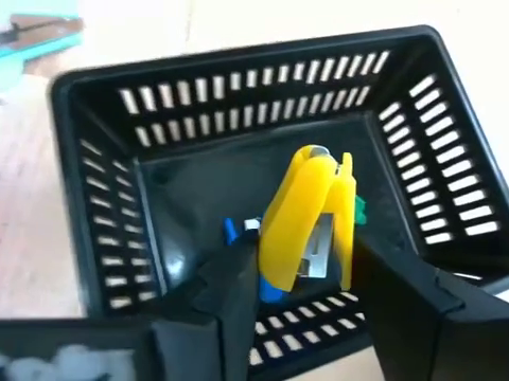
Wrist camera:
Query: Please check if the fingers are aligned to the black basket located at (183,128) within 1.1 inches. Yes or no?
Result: No.
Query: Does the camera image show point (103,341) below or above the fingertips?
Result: Below.
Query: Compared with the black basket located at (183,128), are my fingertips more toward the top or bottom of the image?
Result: Bottom.
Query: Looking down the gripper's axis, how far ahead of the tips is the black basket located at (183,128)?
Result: Approximately 2.3 inches.
